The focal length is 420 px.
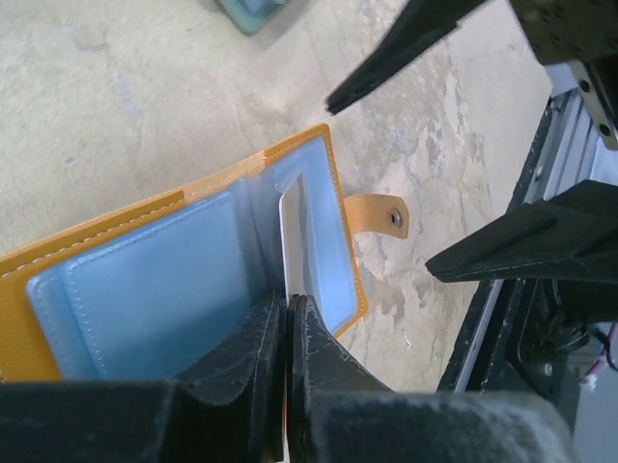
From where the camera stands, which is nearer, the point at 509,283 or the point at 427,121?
the point at 427,121

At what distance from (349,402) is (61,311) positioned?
8.8cm

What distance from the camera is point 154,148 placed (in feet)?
0.567

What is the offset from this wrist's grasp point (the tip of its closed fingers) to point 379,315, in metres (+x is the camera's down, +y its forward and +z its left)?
(0.023, 0.089, -0.046)

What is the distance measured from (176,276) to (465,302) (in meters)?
0.235

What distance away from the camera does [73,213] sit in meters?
0.149

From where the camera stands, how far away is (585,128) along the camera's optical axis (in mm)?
516

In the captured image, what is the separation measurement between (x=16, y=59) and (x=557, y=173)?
46.4cm

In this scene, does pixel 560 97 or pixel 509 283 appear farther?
pixel 560 97

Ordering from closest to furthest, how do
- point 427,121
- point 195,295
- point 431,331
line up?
point 195,295
point 431,331
point 427,121

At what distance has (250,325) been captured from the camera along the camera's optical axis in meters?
0.107

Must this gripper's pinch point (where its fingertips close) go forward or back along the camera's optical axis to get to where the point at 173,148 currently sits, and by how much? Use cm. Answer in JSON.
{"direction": "forward", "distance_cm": 3.0}

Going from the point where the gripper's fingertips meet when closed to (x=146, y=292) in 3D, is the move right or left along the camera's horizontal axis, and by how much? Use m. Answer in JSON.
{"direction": "left", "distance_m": 0.036}

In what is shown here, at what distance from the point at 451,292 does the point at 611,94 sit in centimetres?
16.1

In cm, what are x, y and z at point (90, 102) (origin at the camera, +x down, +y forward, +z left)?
(-5.0, 16.0, 8.4)

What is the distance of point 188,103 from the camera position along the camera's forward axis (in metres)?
0.186

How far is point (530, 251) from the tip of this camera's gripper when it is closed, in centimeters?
9.2

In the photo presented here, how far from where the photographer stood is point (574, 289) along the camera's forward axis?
0.337m

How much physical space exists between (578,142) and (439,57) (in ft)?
0.888

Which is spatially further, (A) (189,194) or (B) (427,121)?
(B) (427,121)

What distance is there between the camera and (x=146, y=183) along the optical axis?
0.168 metres

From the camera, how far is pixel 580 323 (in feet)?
1.140

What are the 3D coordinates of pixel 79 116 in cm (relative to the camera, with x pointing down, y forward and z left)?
(-4.4, 15.7, 8.7)

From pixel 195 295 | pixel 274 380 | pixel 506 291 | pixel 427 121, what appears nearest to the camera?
pixel 274 380

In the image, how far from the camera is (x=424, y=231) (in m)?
0.278

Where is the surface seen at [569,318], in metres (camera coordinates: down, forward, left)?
(0.074, 0.349, -0.221)

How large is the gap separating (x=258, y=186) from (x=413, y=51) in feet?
0.219
